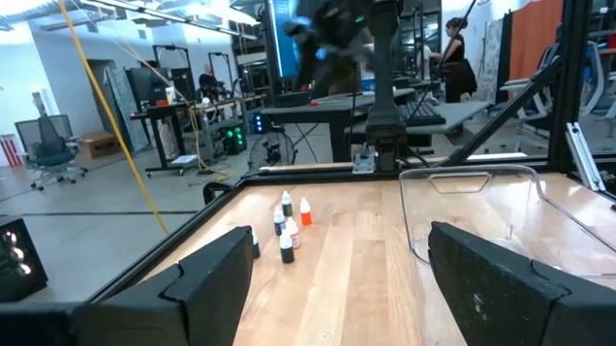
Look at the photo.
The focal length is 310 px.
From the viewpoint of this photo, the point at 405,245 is 46.0 cm away.
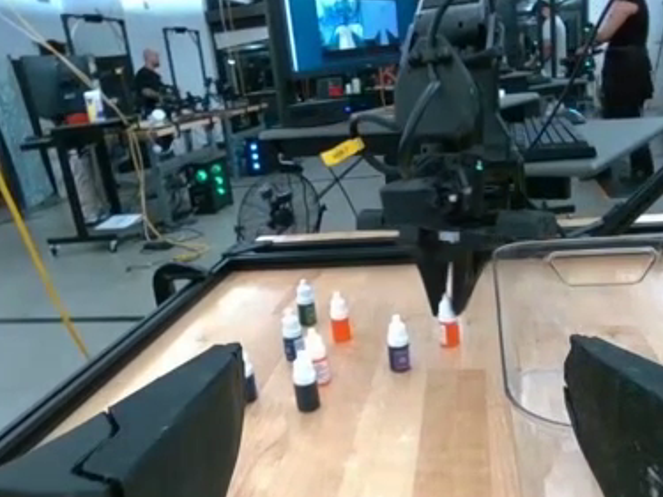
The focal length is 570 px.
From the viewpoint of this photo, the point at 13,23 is 479.6 cm away.
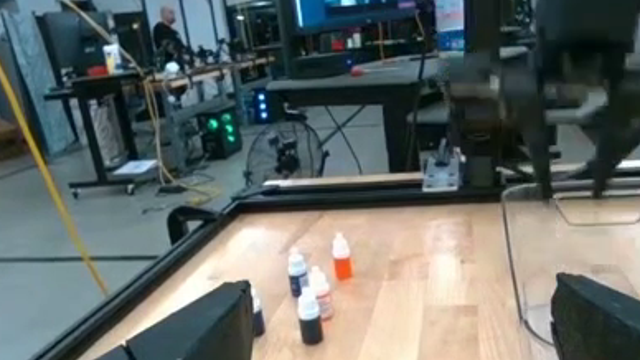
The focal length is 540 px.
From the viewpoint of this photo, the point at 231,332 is 9.0 cm away.
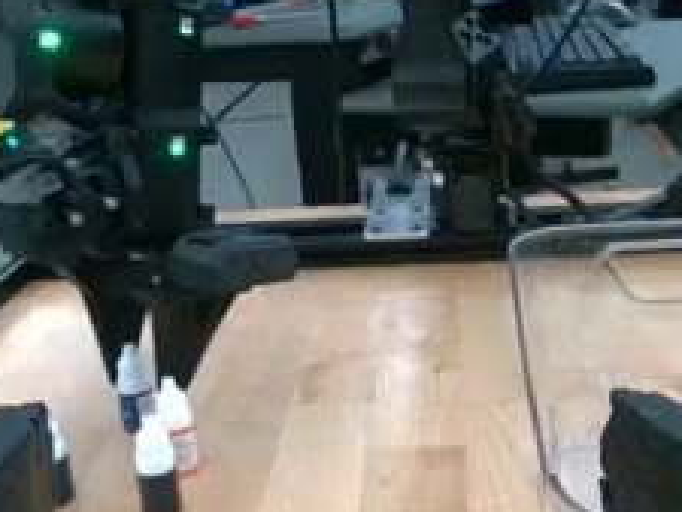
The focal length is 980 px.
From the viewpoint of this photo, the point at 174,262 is 44.9 cm away.
